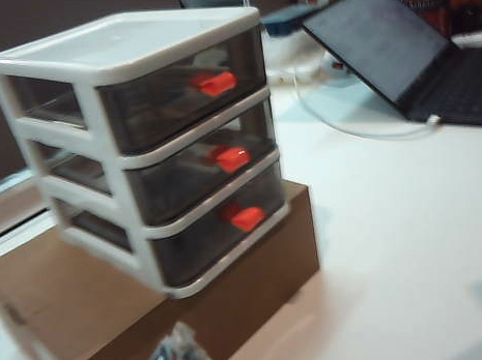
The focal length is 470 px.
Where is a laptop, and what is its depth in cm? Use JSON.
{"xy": [430, 51], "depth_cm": 78.7}
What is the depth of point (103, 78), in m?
0.249
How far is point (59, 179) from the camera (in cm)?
36.2
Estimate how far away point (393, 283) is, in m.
0.408
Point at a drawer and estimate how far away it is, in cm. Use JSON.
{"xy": [151, 149], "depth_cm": 27.5}
